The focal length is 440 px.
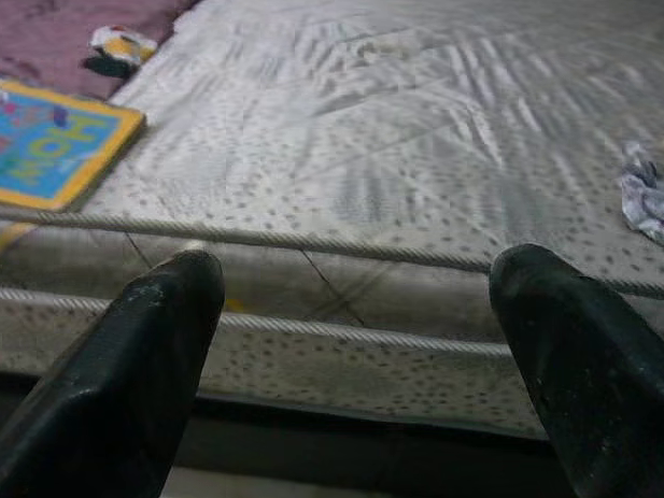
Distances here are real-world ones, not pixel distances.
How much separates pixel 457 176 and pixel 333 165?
0.13 meters

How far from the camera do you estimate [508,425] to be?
17.66 inches

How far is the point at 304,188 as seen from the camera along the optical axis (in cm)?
41.0

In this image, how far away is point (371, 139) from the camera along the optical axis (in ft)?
1.58

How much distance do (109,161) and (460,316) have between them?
35.5 cm

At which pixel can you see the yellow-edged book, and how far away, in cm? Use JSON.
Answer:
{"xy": [45, 139], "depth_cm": 42.1}

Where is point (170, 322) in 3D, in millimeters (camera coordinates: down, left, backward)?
(12, 26, -71)

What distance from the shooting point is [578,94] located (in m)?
0.62

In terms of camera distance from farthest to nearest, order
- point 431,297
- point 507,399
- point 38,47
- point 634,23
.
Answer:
point 634,23, point 38,47, point 507,399, point 431,297

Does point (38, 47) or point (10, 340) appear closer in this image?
point (10, 340)

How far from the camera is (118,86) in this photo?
54.7cm

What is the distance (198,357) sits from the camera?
0.291 feet

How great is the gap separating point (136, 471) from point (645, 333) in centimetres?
7.7

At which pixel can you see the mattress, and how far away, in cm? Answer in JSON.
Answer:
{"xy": [415, 130], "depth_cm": 50.3}

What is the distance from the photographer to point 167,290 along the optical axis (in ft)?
0.24

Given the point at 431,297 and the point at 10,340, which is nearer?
the point at 431,297

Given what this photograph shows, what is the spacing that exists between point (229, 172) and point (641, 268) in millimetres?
372

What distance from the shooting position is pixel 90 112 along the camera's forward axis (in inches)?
18.16

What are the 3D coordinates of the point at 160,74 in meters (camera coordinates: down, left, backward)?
(-0.235, 0.230, -0.584)
